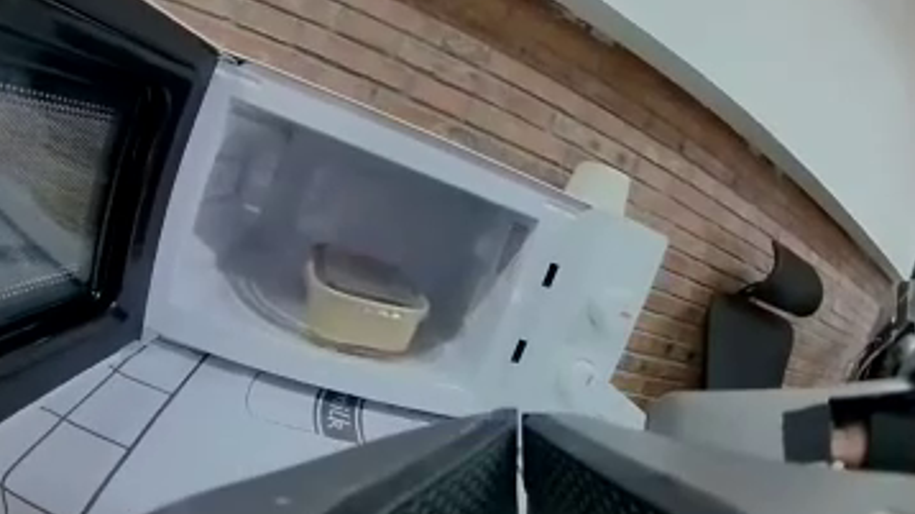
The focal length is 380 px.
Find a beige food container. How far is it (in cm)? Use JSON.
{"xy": [369, 308], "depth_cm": 32.3}
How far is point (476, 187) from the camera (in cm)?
32.3
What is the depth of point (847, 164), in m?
1.020
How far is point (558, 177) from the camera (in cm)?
83.5
